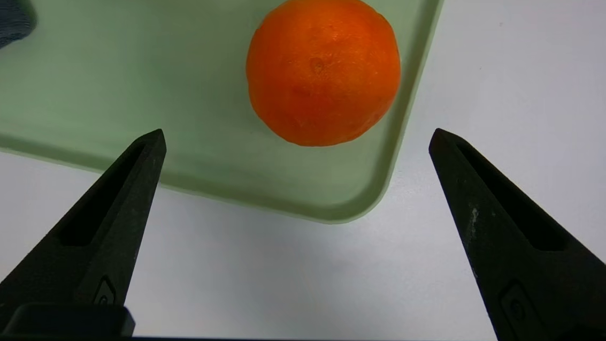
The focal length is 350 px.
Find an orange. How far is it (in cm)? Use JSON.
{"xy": [323, 68], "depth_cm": 13.9}
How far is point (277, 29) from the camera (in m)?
0.14
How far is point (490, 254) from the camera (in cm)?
8.4
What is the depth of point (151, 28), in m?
0.21
